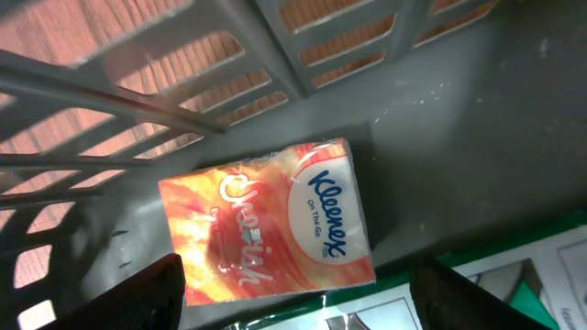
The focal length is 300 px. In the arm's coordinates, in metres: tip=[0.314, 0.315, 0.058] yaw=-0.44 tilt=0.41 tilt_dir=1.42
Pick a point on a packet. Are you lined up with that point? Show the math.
Packet: pixel (263, 212)
Going straight down, the gripper lands at: (296, 259)
Gap right in the picture ≈ -0.012 m
Gap up in the picture ≈ 0.016 m
Picture right, in the arm's axes = (cos(yaw), sin(yaw)) = (cos(-0.44), sin(-0.44)) = (0.905, -0.426)
Picture up, in the arm's axes = (-sin(yaw), cos(yaw)) = (0.426, 0.905)
Move = gap right × picture right + gap up × picture up = -0.012 × (0.905, -0.426) + 0.016 × (0.426, 0.905) = (-0.004, 0.020) m
New position = tip + move = (0.314, 0.315) + (-0.004, 0.020) = (0.310, 0.335) m
Length of the move = √((-0.004)² + 0.020²) = 0.02040 m
Lined up (within 0.02 m)? 0.02040 ≥ 0.02, so no
